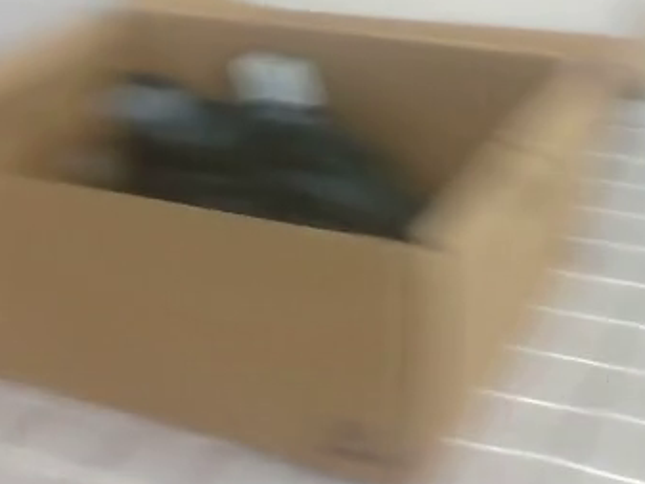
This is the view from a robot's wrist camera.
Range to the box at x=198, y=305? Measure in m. I'd estimate 0.50 m.
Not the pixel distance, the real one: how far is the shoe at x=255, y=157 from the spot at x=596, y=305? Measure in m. I'd say 0.19 m.
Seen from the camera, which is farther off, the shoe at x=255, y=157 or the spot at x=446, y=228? Farther: the shoe at x=255, y=157
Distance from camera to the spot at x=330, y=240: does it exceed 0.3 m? yes
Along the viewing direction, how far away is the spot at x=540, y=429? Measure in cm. 52 cm from the camera.
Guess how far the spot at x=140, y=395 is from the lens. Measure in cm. Approximately 54 cm.
